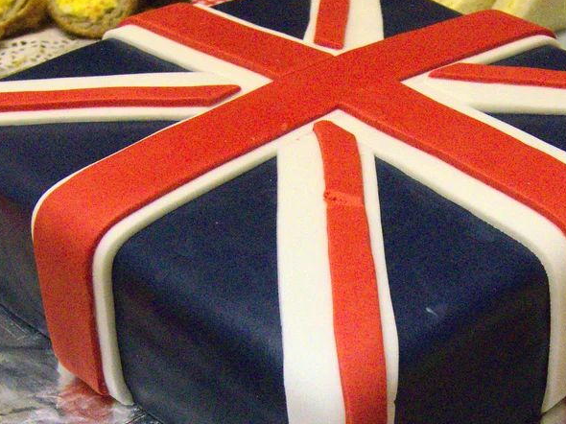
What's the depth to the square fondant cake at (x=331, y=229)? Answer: 48.3 centimeters
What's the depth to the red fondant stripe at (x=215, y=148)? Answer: 51.9 centimeters
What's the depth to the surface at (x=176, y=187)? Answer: 50.2 centimeters
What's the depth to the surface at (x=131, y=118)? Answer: 54.3 centimeters
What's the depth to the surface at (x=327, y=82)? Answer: 56.4 centimeters
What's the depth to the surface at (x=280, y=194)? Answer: 50.3 centimeters
